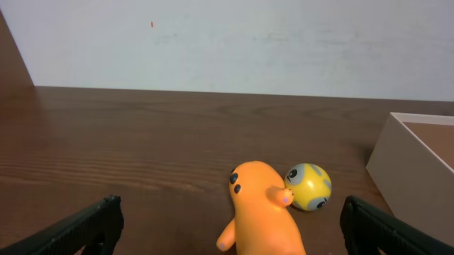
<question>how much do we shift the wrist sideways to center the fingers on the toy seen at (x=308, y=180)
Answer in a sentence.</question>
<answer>Relative to the jaws, the side-to-side position of the toy seen at (x=308, y=180) is 9.8 cm right.</answer>
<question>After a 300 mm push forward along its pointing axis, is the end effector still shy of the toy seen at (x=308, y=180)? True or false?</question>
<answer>false</answer>
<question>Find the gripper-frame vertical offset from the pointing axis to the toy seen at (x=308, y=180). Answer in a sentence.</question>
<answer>The up/down move of the end effector in its own frame that lines it up with the toy seen at (x=308, y=180) is 10.9 cm down.</answer>
